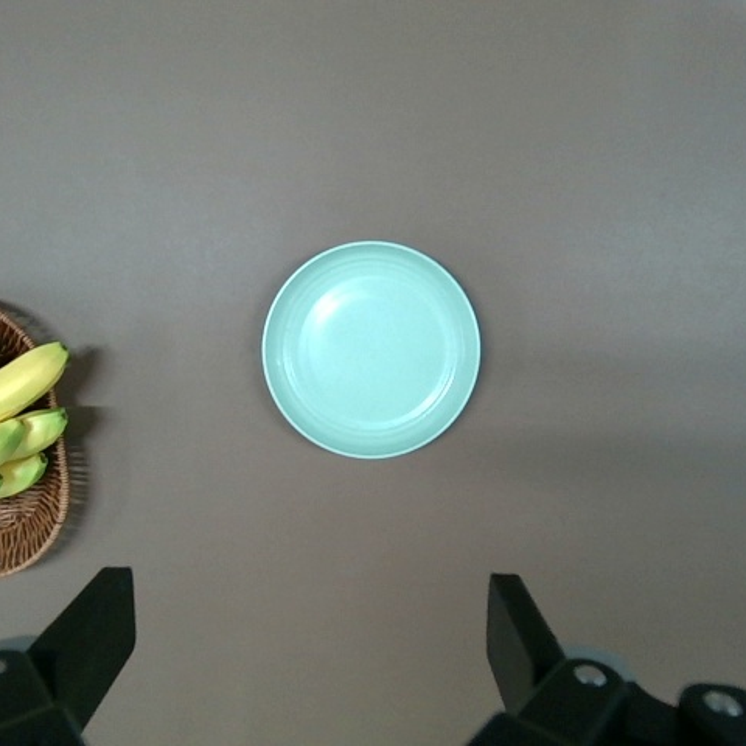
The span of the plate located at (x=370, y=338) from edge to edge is 7.8 in.
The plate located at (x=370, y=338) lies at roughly 22.4 in from the camera.
